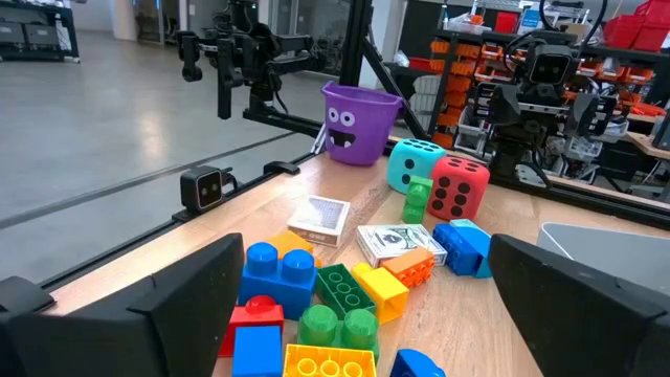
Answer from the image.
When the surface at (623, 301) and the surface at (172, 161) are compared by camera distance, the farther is the surface at (172, 161).
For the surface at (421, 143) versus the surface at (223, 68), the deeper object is the surface at (223, 68).
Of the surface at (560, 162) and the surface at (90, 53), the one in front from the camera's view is the surface at (560, 162).
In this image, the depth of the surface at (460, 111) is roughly 2.54 m.
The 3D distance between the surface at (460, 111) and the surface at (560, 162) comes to 0.78 m.
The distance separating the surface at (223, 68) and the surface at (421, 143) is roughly 0.46 m.
